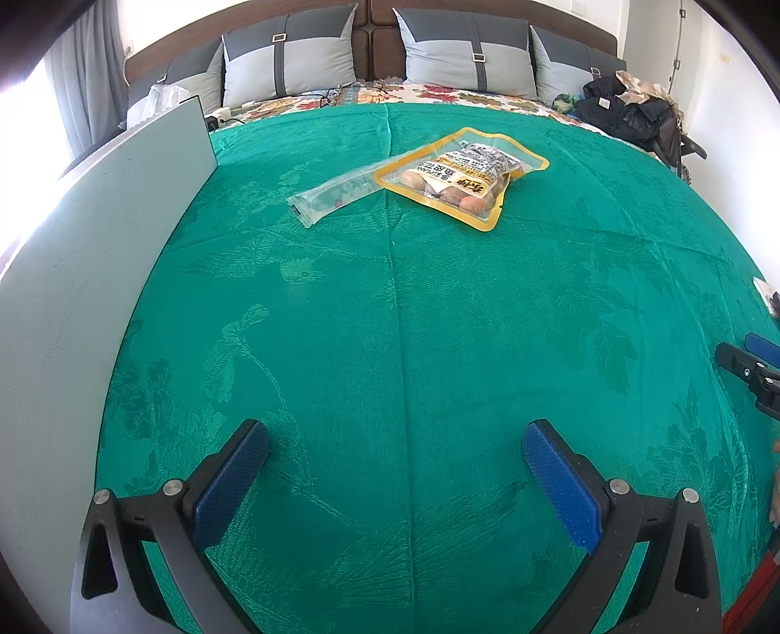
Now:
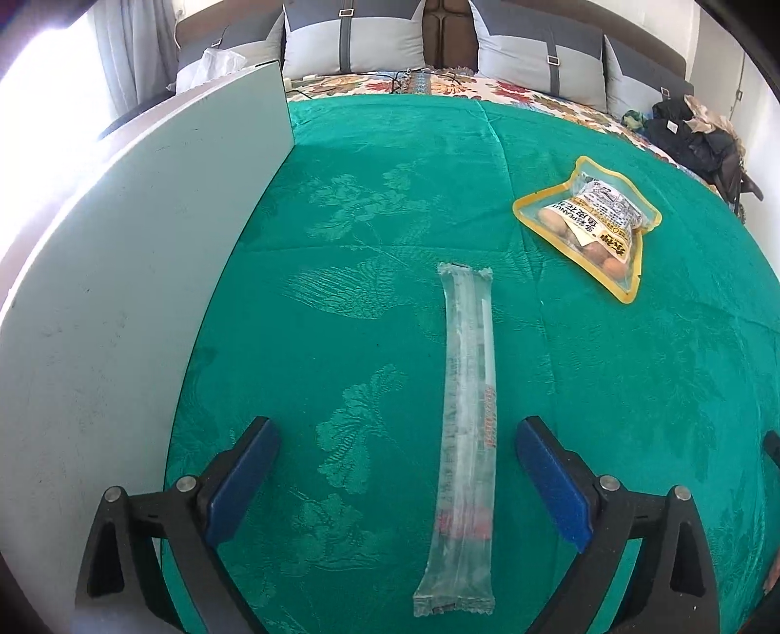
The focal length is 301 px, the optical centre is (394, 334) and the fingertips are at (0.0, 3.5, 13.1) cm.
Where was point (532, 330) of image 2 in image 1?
[380, 264]
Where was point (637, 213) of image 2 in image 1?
[512, 161]
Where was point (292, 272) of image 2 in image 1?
[200, 257]
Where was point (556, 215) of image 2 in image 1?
[415, 174]
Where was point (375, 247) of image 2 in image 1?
[260, 228]
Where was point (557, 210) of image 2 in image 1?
[416, 170]
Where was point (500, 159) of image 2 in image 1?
[387, 146]
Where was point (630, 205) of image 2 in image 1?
[504, 155]
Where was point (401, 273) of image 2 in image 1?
[276, 242]
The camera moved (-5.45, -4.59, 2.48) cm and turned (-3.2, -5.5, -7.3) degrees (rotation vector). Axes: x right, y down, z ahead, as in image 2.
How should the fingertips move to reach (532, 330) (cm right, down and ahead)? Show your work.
Same point in image 1: (380, 264)
Lens distortion: too large to triangulate
Estimated depth ≈ 13.7 cm
Right of the camera ≈ 6.8 cm
Down from the camera ≈ -0.2 cm
Offset = (right, down, depth) - fingertips = (6.8, -0.2, 13.7) - (0.0, 3.5, 13.1) = (6.8, -3.7, 0.6) cm
Is that point where the fingertips would close? no
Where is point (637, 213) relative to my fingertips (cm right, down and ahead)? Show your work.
Same point in image 1: (512, 161)
Lens distortion: too large to triangulate
Estimated depth ≈ 16.6 cm
Right of the camera ≈ 19.5 cm
Down from the camera ≈ -9.7 cm
Offset = (right, down, depth) - fingertips = (19.5, -9.7, 16.6) - (0.0, 3.5, 13.1) = (19.5, -13.2, 3.5) cm
Is that point where the fingertips would close? no
